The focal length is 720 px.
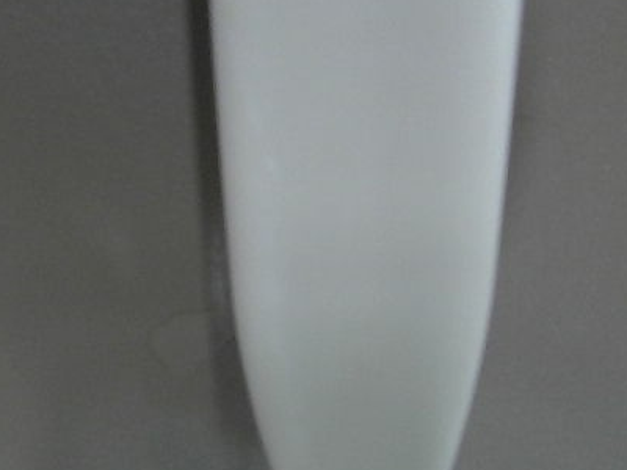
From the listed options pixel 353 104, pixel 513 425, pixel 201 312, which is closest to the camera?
pixel 353 104

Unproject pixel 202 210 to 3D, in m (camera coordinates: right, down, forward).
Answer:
(-0.025, -0.005, 0.163)

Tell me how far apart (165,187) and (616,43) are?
0.102 meters

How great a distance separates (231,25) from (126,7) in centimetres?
2.1

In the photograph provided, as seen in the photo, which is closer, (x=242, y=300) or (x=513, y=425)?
(x=242, y=300)

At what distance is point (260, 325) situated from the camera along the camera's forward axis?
163mm

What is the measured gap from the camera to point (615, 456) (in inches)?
7.91

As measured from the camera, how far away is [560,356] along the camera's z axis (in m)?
0.187

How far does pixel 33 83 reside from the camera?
149 mm

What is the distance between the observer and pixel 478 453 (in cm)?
19.5

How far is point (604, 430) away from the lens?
0.197 meters

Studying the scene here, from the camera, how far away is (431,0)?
146 millimetres

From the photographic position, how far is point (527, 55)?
159mm

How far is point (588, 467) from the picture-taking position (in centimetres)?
20.1

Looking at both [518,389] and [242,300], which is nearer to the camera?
[242,300]

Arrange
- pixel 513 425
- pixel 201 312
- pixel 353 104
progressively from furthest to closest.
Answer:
pixel 513 425, pixel 201 312, pixel 353 104

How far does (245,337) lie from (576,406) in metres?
0.092

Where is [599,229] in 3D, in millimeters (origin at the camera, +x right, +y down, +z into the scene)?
(68, -1, 176)

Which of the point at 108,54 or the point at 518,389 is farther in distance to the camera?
the point at 518,389

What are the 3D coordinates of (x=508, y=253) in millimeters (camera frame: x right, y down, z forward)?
(46, 4, 175)

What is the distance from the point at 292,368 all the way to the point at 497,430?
0.065 m

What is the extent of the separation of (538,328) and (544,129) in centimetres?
5.0
